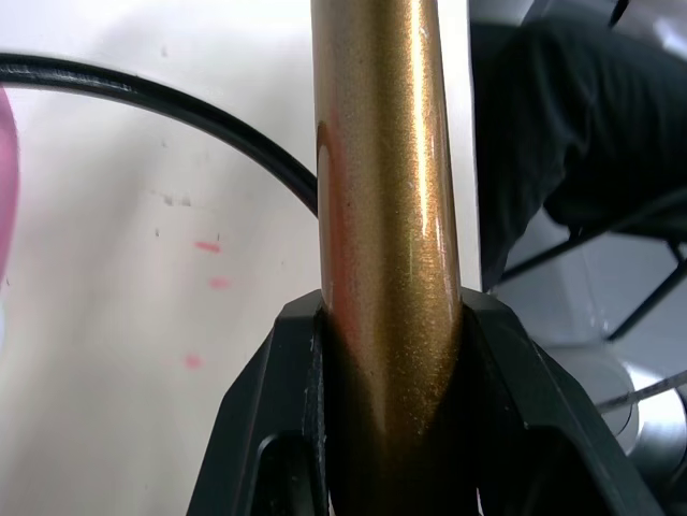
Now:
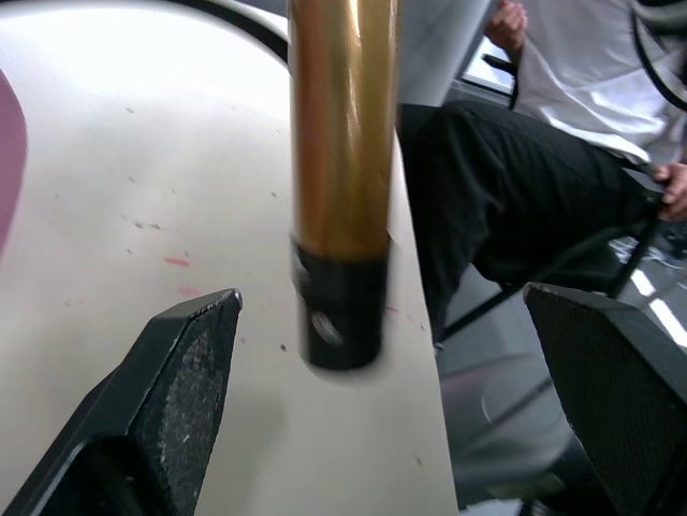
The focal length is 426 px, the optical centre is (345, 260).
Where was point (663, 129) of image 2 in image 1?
out of view
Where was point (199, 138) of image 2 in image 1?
[242, 94]
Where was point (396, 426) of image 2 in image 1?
hidden
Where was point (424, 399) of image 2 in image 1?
hidden
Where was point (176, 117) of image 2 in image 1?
[218, 67]
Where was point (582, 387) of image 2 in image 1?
on the gripper
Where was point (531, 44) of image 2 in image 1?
out of view
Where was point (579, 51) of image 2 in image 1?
out of view
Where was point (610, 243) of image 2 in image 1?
out of view
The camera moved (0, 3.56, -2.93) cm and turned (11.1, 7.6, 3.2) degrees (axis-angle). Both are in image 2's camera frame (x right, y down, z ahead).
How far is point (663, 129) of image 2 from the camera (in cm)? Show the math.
Same point in image 1: out of view, so can't triangulate
Depth ~ 78.5 cm
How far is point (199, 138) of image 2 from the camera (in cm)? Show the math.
Same point in image 1: (242, 94)
Lens distortion: small
With the camera's turn undone = (242, 94) rotated by (-11.1, -7.6, -3.2) degrees = (180, 186)
Disparity in y = 186 - 138 = 48 px
Pixels from centre = 186 - 260 = -74 px
Depth = (focal length * move down - pixels from centre * move ahead) / disparity = (426 * 3.56 - (-74) * (-2.93)) / 48 = (1516.56 - 216.82) / 48 = 1299.74 / 48 = 27.1 cm
